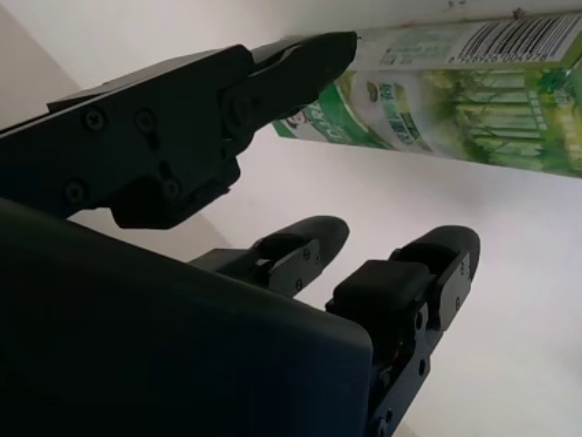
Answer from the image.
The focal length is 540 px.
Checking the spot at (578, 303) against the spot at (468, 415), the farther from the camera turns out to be the spot at (468, 415).
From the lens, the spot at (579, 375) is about 10.8 inches away.
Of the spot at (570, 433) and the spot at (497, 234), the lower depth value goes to the spot at (497, 234).
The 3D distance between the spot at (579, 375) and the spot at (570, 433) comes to 3.9 inches.
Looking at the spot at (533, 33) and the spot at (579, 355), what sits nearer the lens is the spot at (533, 33).
